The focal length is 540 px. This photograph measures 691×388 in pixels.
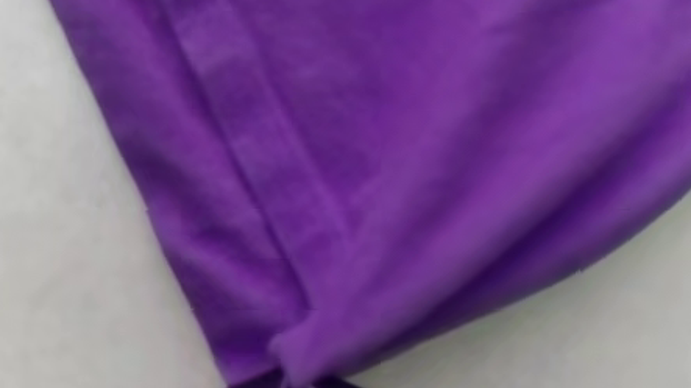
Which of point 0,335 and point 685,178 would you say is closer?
point 0,335

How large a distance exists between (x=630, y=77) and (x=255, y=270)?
0.13 metres

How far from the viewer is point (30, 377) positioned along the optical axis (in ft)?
0.39

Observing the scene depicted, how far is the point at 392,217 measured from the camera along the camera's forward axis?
0.445ft

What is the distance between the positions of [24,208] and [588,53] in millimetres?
169

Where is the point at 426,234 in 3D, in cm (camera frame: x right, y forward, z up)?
(2.1, 13.7, -1.0)

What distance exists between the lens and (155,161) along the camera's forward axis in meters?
0.12

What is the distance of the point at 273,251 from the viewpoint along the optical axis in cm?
12.8

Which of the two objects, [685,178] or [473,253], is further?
[685,178]

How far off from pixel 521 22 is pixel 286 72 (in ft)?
0.23

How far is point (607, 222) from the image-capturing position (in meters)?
0.15

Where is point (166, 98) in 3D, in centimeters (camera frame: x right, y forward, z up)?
(-4.3, 12.5, 2.4)

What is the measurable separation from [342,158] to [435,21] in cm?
4.8

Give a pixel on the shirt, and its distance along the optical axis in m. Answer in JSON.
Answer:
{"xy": [454, 47], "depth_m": 0.145}

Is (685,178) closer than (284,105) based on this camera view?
No

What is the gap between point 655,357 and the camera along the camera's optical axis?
0.554ft

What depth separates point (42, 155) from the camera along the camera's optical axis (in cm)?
12.2

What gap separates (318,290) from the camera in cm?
12.9
